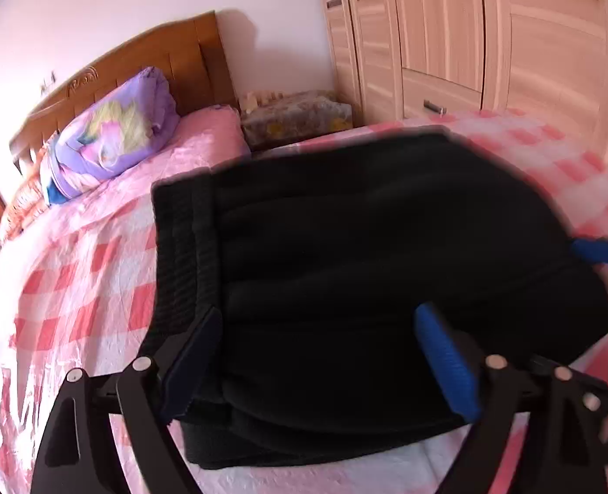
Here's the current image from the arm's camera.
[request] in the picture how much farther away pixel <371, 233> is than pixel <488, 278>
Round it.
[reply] 4 cm
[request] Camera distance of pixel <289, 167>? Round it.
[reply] 19 cm
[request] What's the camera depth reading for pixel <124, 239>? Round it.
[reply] 30 cm
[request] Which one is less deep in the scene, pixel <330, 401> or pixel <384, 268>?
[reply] Pixel <330, 401>
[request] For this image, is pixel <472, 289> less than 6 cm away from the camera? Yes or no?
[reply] No
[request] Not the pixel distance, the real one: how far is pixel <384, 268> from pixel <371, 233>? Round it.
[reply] 3 cm
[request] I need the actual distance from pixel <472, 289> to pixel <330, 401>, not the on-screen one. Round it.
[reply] 8 cm
